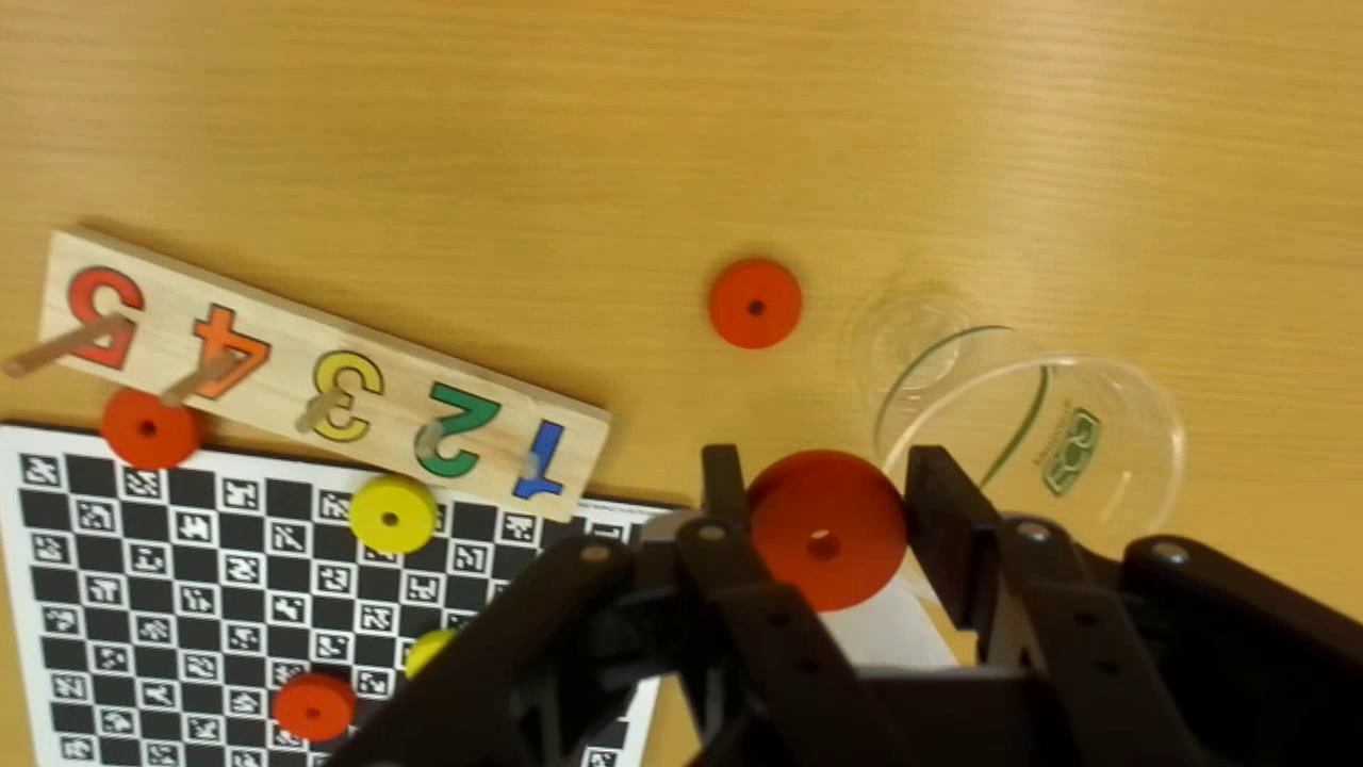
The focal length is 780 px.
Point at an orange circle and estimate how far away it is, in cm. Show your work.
Position in the image: (754, 294)
Edges: (709, 303), (801, 303)
Apparent span = 801 − 709 = 92 px
Physical span ≈ 3.6 cm
Distance = focal length × physical span ÷ apparent span = 780 × 3.6 ÷ 92 = 30.5 cm
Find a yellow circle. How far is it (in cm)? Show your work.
Position in the image: (395, 502)
Edges: (349, 514), (436, 514)
Apparent span = 436 − 349 = 87 px
Physical span ≈ 3.6 cm
Distance = focal length × physical span ÷ apparent span = 780 × 3.6 ÷ 87 = 32.3 cm
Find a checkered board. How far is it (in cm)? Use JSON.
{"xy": [200, 587], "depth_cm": 35.5}
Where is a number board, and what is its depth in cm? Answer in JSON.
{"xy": [523, 435], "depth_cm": 32.1}
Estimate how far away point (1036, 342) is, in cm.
32.9
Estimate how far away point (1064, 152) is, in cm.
29.3
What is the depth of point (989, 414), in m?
0.338
